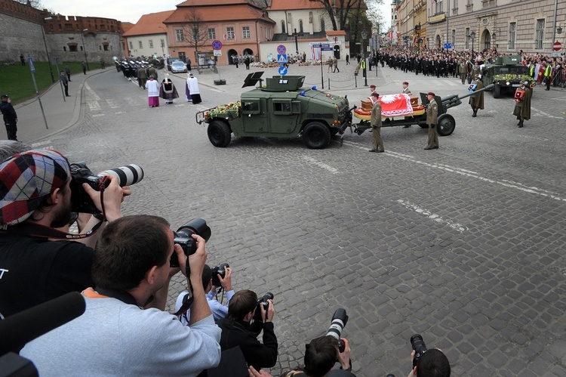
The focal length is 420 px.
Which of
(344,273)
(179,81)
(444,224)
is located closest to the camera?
(344,273)

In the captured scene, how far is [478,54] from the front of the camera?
33438mm

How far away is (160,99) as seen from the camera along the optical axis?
25.8 metres

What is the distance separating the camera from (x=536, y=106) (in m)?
18.1

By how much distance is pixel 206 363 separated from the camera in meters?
1.83

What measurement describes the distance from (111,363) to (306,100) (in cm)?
1130

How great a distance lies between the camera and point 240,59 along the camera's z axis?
60.6m

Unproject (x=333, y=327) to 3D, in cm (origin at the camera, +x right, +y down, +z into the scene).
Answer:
(39, 105, 317)

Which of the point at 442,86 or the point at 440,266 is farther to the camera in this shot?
the point at 442,86

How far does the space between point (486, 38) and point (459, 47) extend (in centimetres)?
658

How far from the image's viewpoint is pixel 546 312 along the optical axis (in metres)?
4.69

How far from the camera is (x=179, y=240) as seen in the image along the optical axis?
2.08 m

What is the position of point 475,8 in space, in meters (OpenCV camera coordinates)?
(19.21, -17.90, 41.72)

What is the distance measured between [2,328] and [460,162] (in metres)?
10.9

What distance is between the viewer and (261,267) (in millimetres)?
5941

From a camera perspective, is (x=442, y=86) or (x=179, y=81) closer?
(x=442, y=86)

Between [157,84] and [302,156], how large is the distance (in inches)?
535

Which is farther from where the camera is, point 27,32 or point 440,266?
point 27,32

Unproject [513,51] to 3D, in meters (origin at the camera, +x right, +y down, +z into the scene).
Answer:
(19.31, -11.44, 35.06)

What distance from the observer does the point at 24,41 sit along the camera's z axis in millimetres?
55125

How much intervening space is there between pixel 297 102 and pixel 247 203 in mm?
4963

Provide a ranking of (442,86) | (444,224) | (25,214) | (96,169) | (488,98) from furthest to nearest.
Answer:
(442,86) → (488,98) → (96,169) → (444,224) → (25,214)

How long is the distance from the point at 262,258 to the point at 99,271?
4517 millimetres
